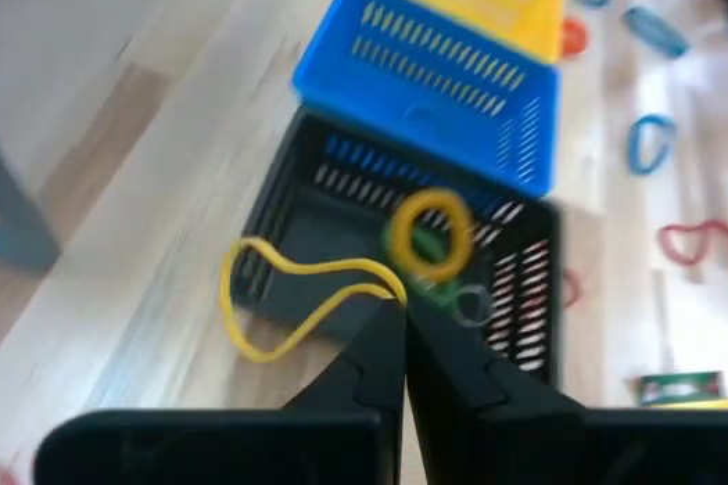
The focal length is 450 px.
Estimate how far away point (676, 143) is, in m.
0.40
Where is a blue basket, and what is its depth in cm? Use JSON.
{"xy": [401, 71], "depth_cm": 32.7}
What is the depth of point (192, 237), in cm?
24.0
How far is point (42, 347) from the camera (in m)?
0.20
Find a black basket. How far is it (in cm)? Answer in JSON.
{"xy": [343, 175], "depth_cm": 25.9}
